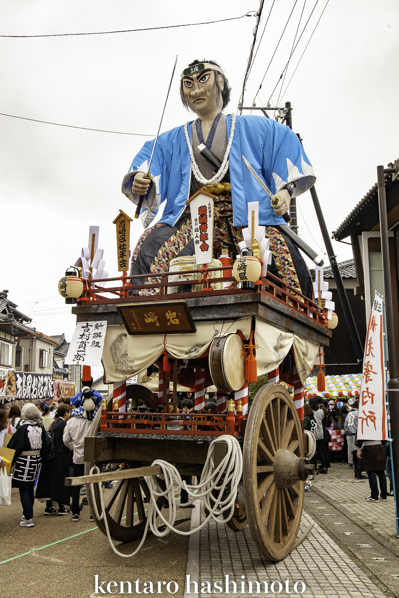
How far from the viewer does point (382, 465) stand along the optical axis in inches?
309

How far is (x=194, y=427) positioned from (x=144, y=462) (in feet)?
4.09

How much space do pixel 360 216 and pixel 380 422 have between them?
30.3ft

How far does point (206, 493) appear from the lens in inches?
168

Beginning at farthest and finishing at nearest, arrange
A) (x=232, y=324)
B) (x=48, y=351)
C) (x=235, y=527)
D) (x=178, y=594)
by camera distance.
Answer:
(x=48, y=351) > (x=235, y=527) > (x=232, y=324) > (x=178, y=594)

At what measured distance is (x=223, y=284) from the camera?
588 cm

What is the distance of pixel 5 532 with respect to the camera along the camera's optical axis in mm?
6312

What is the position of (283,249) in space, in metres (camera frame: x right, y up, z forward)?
(1.11, 0.66, 6.33)

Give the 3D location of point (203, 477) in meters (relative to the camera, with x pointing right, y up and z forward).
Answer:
(0.04, -1.68, 4.48)

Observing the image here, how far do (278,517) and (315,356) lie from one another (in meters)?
2.57

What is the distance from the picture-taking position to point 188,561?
15.9 feet

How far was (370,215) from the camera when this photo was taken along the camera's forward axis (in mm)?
13938

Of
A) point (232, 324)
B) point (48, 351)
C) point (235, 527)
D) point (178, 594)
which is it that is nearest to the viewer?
point (178, 594)

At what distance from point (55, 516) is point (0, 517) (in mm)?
828

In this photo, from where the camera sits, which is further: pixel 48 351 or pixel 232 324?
pixel 48 351

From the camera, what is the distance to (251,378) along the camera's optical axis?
4645 millimetres

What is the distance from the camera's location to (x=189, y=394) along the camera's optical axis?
43.6 feet

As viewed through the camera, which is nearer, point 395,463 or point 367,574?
point 367,574

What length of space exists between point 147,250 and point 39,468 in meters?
3.55

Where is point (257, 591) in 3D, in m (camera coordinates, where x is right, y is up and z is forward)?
(0.49, -2.47, 4.02)

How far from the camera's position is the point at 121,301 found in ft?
17.3

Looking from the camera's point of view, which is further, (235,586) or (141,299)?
(141,299)

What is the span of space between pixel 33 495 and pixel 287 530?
12.3 ft
